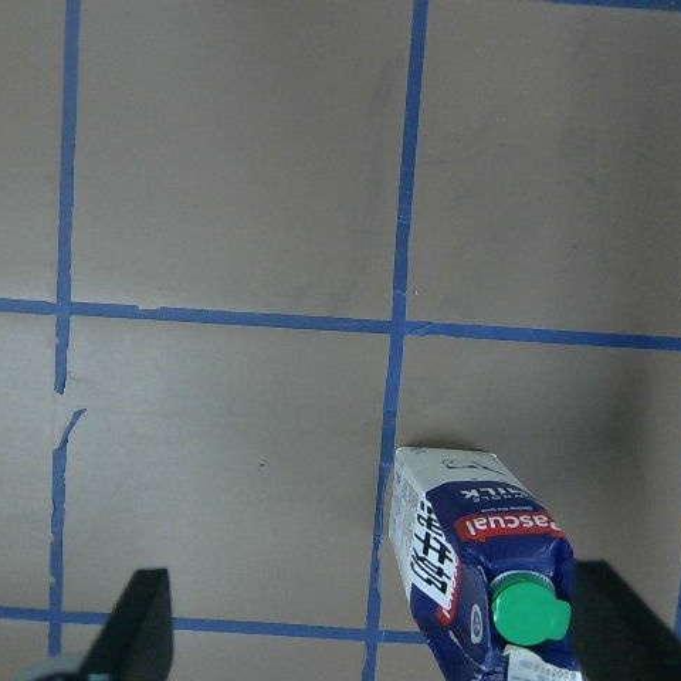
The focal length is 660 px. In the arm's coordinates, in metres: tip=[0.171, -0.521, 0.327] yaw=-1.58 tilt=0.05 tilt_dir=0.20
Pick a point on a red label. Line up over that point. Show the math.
Red label: pixel (474, 528)
Where the gripper would land: (340, 398)
Offset right in the picture ~ 0.062 m
Offset up in the picture ~ -0.044 m
Picture right, in the arm's axes = (cos(yaw), sin(yaw)) = (cos(-1.58), sin(-1.58)) = (-0.009, -1.000)
Picture up, in the arm's axes = (-sin(yaw), cos(yaw)) = (1.000, -0.009)
Move = offset right * picture right + offset up * picture up = 0.062 * (-0.009, -1.000) + (-0.044) * (1.000, -0.009) = (-0.045, -0.062) m
New position = tip + move = (0.171, -0.521) + (-0.045, -0.062) = (0.126, -0.583) m
Length of the move = sqrt((-0.045)**2 + (-0.062)**2) = 0.077 m
Lined up before the move (within 0.02 m)? 0.077 >= 0.02, so no
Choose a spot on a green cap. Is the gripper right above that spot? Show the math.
Green cap: pixel (528, 613)
Where the gripper would land: (340, 398)
Offset right in the picture ~ 0.082 m
Offset up in the picture ~ -0.076 m
Picture right, in the arm's axes = (cos(yaw), sin(yaw)) = (cos(-1.58), sin(-1.58)) = (-0.009, -1.000)
Picture up, in the arm's axes = (-sin(yaw), cos(yaw)) = (1.000, -0.009)
Move = offset right * picture right + offset up * picture up = 0.082 * (-0.009, -1.000) + (-0.076) * (1.000, -0.009) = (-0.077, -0.081) m
New position = tip + move = (0.171, -0.521) + (-0.077, -0.081) = (0.094, -0.602) m
Length of the move = sqrt((-0.077)**2 + (-0.081)**2) = 0.112 m
Lined up (within 0.02 m)? 0.112 >= 0.02, so no
